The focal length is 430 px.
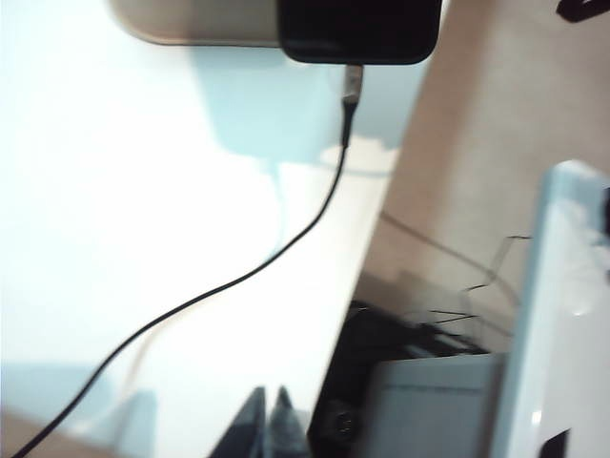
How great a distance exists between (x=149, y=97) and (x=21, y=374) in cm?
20.2

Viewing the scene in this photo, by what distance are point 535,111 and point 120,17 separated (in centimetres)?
150.2

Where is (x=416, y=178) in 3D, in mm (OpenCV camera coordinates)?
(302, -150, 1269)

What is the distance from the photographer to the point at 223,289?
0.308 m

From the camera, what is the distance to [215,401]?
0.954ft

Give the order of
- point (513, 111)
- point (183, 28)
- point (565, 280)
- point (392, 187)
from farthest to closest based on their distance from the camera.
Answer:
point (513, 111) > point (392, 187) > point (565, 280) > point (183, 28)

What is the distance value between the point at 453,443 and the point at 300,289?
1.289ft

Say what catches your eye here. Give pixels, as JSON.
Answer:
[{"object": "phone", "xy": [359, 29]}]

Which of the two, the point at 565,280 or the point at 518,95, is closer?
the point at 565,280

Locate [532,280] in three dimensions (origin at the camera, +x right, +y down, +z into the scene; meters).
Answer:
(0.209, 0.048, 0.415)

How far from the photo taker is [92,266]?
0.285 metres

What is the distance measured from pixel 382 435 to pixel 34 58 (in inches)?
29.24

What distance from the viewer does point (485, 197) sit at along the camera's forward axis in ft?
4.383

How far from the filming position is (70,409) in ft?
0.863

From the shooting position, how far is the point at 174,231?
30.6 centimetres

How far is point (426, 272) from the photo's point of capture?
120.4 cm

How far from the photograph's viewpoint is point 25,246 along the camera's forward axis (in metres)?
0.275

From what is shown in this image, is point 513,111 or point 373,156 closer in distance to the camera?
point 373,156
